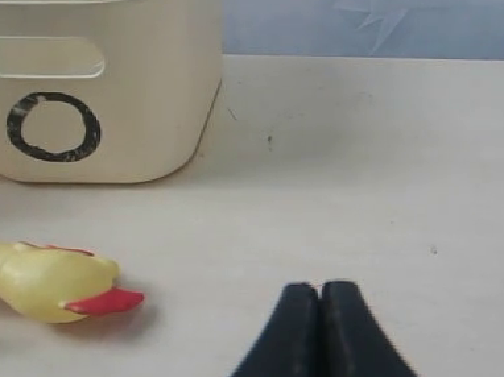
How far must the arm move sideways so the gripper is aligned with the chicken? Answer in a sentence.
=> The lateral offset of the chicken from the gripper fingertips is 13.9 cm left.
how far forward along the gripper's pointing direction is the chicken relative to the finger tips
Answer in a sentence.
=> For the fingertips to be even with the chicken, the arm must advance 20.3 cm.
